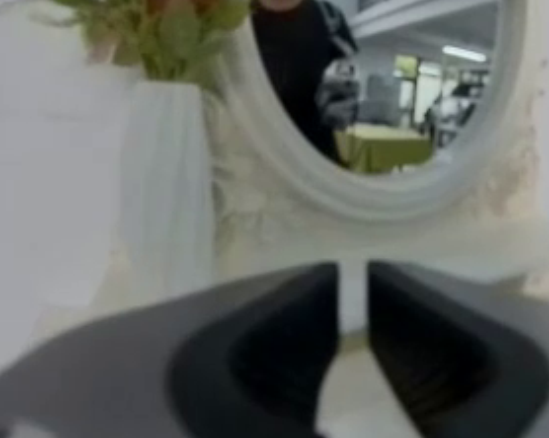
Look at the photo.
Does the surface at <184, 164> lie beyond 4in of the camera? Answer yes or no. Yes
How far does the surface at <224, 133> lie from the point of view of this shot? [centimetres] Close to 30.6cm.
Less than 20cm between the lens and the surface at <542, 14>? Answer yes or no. No
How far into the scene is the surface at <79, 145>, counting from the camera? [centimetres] I'd estimate 32.6cm.
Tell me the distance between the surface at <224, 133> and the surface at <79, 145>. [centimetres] Around 17.6cm.
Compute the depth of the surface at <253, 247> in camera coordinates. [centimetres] Maybe 37.4cm.
